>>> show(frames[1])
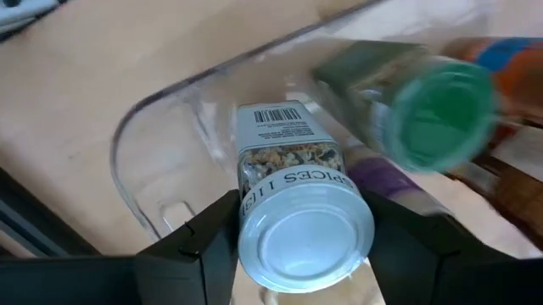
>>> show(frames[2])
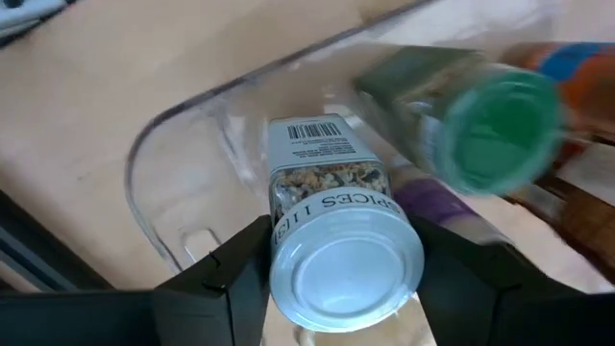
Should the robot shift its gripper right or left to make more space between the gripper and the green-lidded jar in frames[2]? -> Left.
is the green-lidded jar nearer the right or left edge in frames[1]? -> Right.
